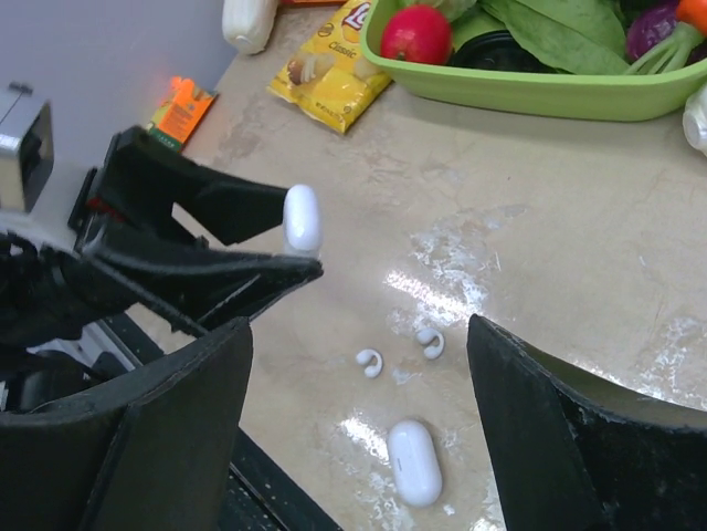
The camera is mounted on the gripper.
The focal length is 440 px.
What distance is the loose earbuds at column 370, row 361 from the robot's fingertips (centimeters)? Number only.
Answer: 28
